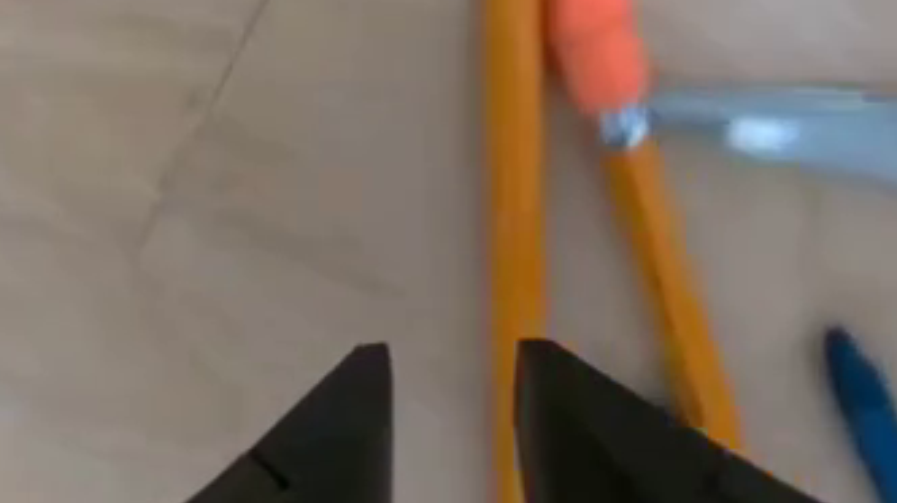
> Lateral shift needed to align the end effector with the pen at (857,382)?
A: 7.0 cm left
B: 7.0 cm right
B: 7.0 cm right
> Camera-to-pen at (857,382) range?
A: 9.6 cm
B: 14.2 cm
B: 14.2 cm
> In the gripper frame, how far must I translate up or down so I'm aligned with the pen at (857,382)?
1.8 cm down
